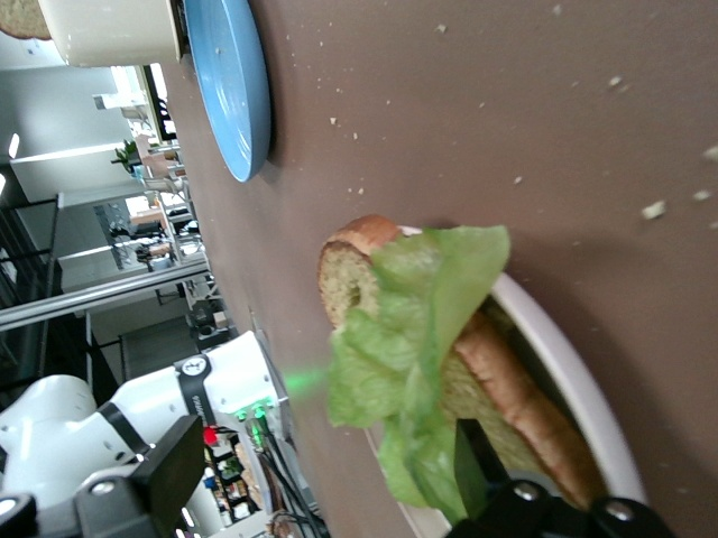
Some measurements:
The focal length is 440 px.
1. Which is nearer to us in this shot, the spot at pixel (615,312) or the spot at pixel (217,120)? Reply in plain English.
It's the spot at pixel (615,312).
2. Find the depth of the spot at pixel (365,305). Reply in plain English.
Depth: 20.5 cm.
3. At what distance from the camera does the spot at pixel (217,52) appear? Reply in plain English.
It's roughly 44.9 cm from the lens.
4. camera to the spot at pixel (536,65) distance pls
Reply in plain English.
It's 12.8 cm away.
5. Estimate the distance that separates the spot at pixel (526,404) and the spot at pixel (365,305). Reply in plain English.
About 8.6 cm.
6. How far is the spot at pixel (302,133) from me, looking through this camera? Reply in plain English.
Roughly 31.5 cm from the viewpoint.
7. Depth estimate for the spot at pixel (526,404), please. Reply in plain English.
Looks like 14.3 cm.
